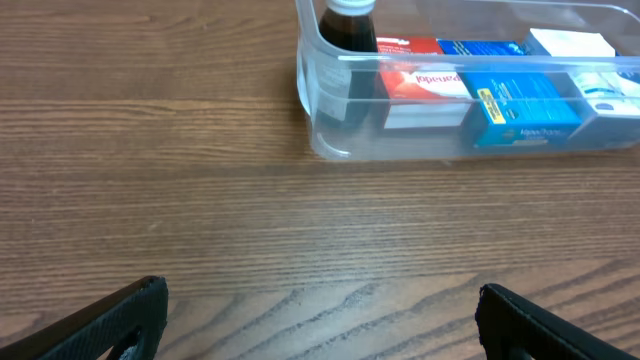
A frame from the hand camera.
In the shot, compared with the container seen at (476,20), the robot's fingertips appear lower.
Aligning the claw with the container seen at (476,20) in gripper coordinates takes 140 mm right and 74 mm up.
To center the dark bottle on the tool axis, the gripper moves 15 mm right and 70 mm up.
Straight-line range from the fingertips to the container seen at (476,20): 300 mm.
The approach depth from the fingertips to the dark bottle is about 149 mm.
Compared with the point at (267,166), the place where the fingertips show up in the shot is lower.
